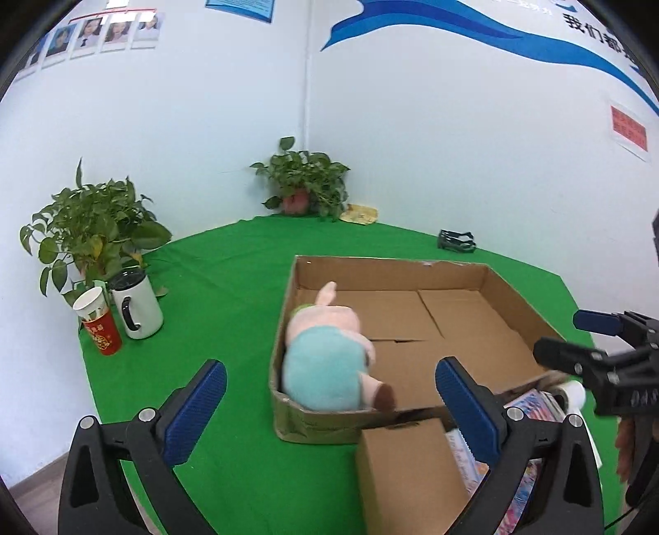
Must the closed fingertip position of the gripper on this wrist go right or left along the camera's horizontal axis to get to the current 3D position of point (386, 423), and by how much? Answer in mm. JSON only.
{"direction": "right", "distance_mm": 57}

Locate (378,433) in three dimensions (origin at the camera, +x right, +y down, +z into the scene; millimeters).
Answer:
(44, 139, 203)

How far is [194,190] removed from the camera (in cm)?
82.7

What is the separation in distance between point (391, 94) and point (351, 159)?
39.1cm

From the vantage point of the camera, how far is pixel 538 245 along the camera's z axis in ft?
2.613

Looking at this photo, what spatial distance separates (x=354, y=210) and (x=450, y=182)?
0.493 m

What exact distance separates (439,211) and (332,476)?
1.058 m

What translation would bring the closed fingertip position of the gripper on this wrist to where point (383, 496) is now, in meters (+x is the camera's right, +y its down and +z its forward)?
(0.042, 0.133, 0.014)

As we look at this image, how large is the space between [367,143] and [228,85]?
0.689 m

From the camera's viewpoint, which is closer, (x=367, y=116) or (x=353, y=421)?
(x=353, y=421)

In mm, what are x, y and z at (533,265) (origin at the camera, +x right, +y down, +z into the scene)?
(880, -83, 836)

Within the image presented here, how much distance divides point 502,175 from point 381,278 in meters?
0.746

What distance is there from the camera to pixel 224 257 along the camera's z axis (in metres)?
0.757

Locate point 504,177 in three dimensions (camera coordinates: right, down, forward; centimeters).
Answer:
(70.5, -43.6, 78.4)

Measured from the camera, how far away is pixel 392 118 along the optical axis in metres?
0.934

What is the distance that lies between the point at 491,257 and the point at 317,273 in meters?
0.740

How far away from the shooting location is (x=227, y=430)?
259mm

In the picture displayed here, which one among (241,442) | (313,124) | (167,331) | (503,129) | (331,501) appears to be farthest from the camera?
(313,124)

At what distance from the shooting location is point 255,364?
0.368 meters

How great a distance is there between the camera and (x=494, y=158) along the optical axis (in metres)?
0.775

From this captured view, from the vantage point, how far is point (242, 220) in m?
1.094

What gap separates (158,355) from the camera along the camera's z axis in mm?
354

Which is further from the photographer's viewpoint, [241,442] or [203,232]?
[203,232]

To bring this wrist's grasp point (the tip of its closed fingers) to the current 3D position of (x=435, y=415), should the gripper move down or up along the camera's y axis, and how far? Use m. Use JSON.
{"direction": "down", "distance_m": 0.101}

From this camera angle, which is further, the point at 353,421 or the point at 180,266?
the point at 180,266

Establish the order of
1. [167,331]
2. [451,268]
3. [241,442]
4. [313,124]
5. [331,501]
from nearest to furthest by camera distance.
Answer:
1. [331,501]
2. [241,442]
3. [167,331]
4. [451,268]
5. [313,124]

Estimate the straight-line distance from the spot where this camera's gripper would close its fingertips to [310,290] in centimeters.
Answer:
44.9
